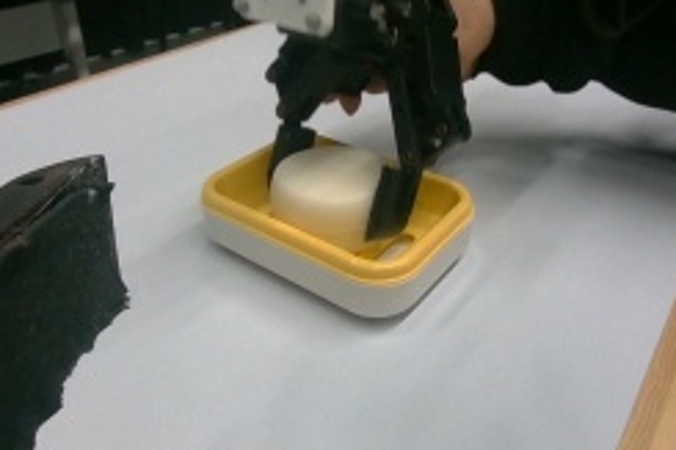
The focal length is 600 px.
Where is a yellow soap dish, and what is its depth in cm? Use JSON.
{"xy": [379, 277], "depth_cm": 26.3}
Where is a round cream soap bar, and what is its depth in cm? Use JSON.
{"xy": [326, 178], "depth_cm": 30.4}
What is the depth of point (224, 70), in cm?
58.0
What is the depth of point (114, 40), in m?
2.310
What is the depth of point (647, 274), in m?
0.313
